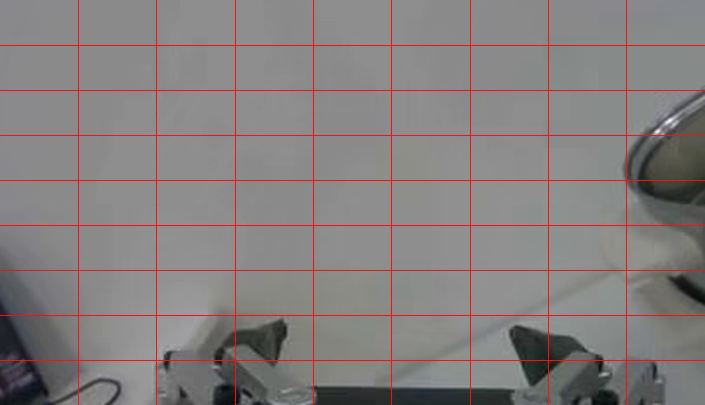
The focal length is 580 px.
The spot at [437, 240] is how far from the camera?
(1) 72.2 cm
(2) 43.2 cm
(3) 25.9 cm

1

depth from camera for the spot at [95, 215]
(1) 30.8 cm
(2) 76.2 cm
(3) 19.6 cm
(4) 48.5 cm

2

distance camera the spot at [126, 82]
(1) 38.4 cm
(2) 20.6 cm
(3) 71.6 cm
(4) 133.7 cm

3

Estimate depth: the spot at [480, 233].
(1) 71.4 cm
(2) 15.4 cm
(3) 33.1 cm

1

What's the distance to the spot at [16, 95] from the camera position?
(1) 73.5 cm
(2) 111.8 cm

1

